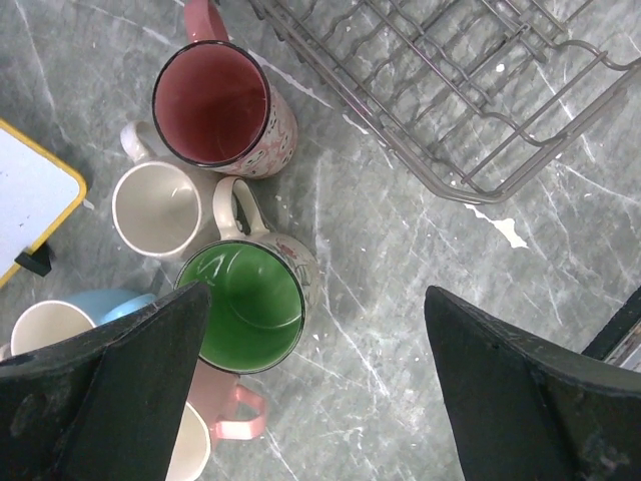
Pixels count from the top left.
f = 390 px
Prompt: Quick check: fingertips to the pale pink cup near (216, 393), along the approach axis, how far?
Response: Around 1.4 in

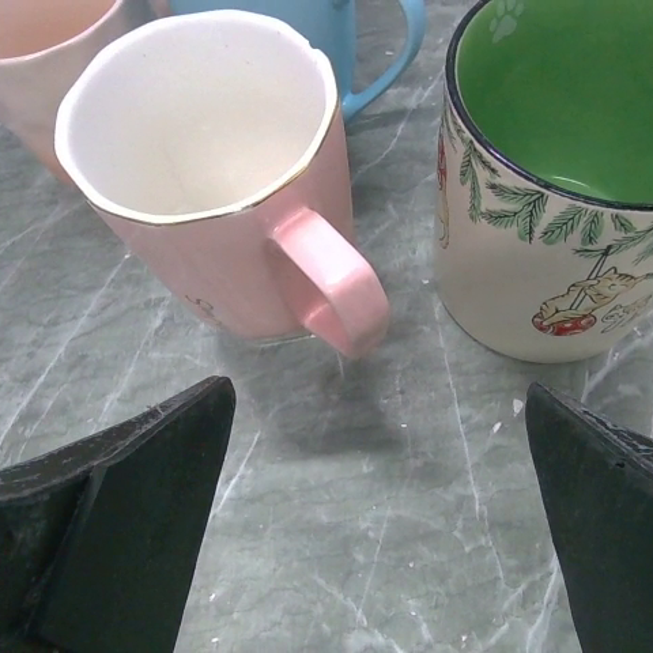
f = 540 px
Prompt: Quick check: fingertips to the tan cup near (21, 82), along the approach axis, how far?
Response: Around 5.0 in

